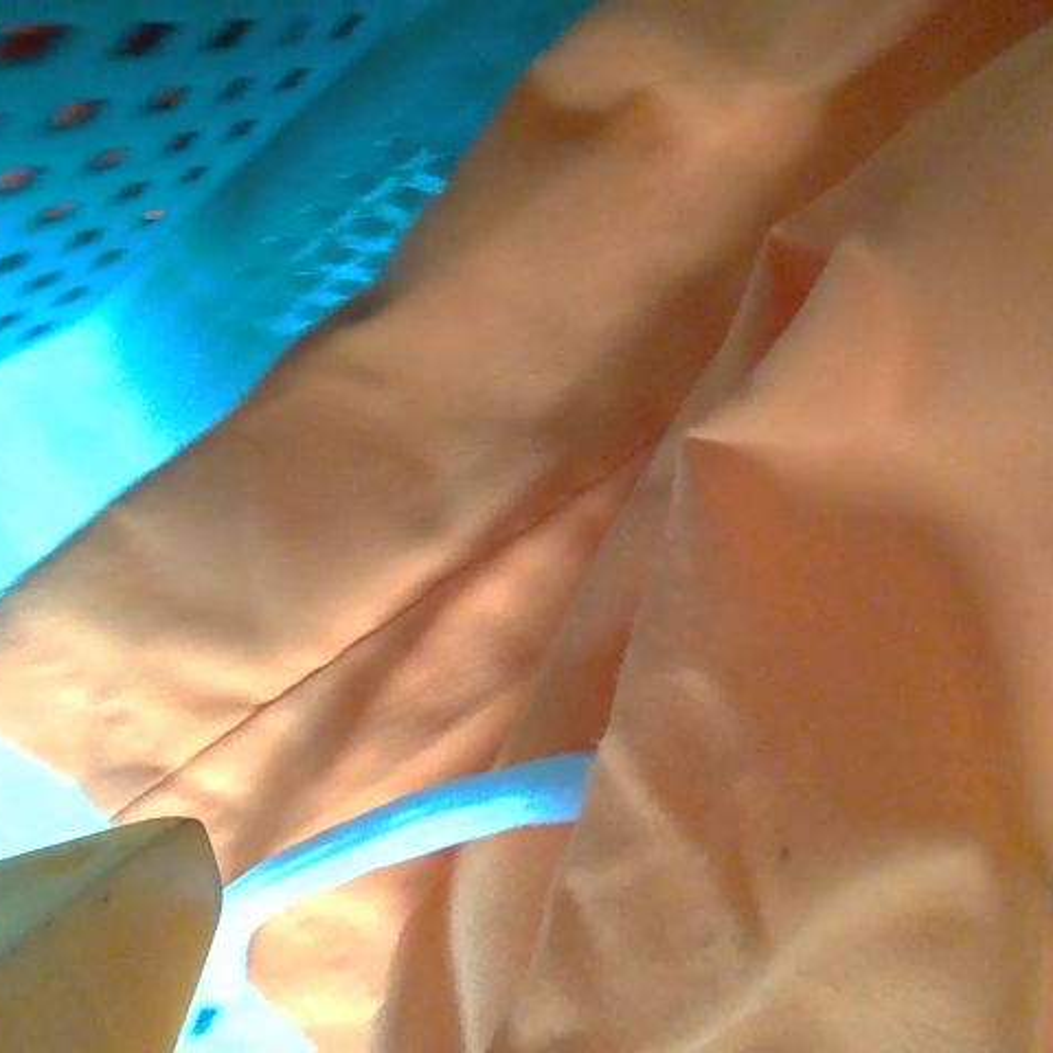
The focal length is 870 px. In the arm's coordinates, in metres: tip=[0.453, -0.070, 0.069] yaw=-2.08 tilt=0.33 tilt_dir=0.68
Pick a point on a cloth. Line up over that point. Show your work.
Cloth: pixel (597, 481)
Where the gripper would land: (640, 861)
Error right in the picture ≈ -0.014 m
Error up in the picture ≈ 0.035 m
Picture right, in the arm's axes = (cos(yaw), sin(yaw)) = (cos(-2.08), sin(-2.08)) = (-0.487, -0.873)
Picture up, in the arm's axes = (-sin(yaw), cos(yaw)) = (0.873, -0.487)
Move = error right × picture right + error up × picture up = -0.014 × (-0.487, -0.873) + 0.035 × (0.873, -0.487) = (0.037, -0.005) m
Goal = tip + move = (0.453, -0.070) + (0.037, -0.005) = (0.490, -0.075) m
Length of the move = √(0.037² + (-0.005)²) = 0.037 m
Lined up before the move (within 0.02 m)? 0.037 ≥ 0.02, so no
